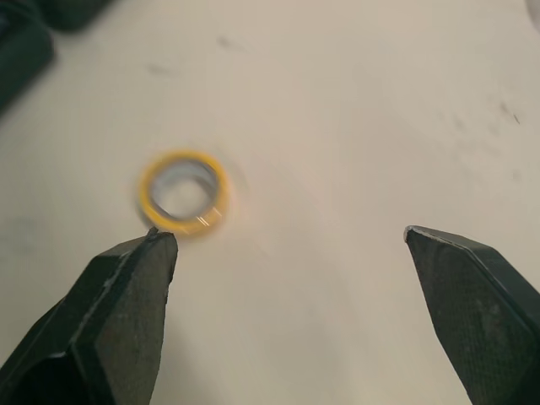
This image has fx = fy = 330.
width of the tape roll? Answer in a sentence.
I'd estimate 5 centimetres.
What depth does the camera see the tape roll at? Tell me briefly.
Somewhere near 19 centimetres.
